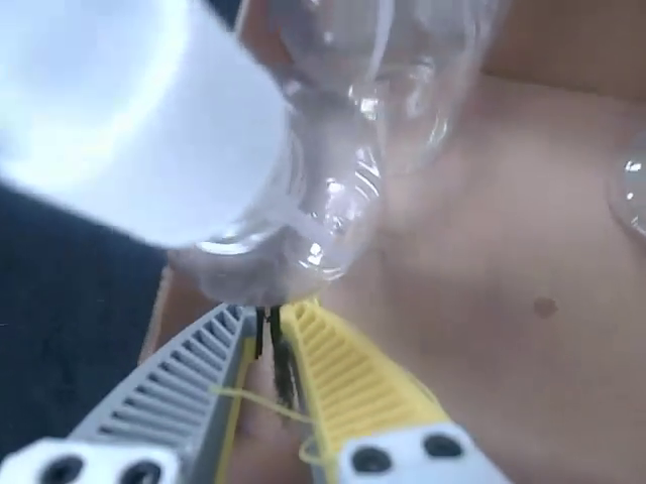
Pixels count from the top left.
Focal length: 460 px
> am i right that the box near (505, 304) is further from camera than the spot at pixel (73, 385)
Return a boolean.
false
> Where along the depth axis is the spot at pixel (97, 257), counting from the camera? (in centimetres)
I'd say 18.3 cm.
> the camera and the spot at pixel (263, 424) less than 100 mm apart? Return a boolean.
false
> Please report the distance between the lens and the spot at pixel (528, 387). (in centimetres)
That's 14.4 cm.
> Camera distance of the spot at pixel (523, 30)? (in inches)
Roughly 5.0 in.
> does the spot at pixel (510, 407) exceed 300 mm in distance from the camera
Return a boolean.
false
